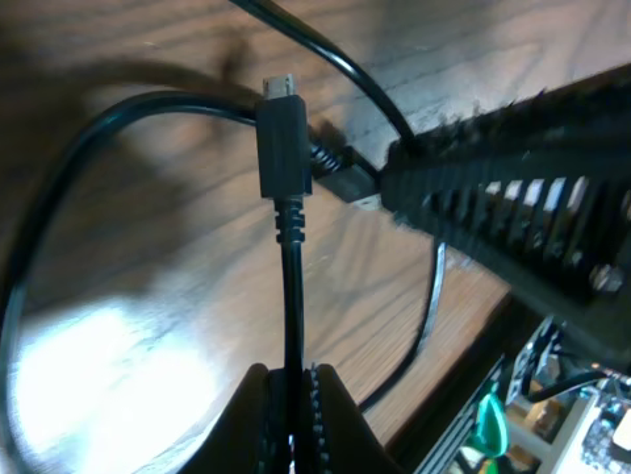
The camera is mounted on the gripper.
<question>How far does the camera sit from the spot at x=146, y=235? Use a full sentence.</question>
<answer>The spot at x=146, y=235 is at a depth of 3.8 inches.</answer>
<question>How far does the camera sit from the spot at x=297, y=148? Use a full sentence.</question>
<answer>The spot at x=297, y=148 is at a depth of 3.4 inches.</answer>
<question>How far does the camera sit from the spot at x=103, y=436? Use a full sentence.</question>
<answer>The spot at x=103, y=436 is at a depth of 4.2 inches.</answer>
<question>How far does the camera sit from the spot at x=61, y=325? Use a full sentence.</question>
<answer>The spot at x=61, y=325 is at a depth of 3.5 inches.</answer>
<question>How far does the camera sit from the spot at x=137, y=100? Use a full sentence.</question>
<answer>The spot at x=137, y=100 is at a depth of 3.4 inches.</answer>
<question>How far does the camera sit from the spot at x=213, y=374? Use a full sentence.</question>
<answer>The spot at x=213, y=374 is at a depth of 5.1 inches.</answer>
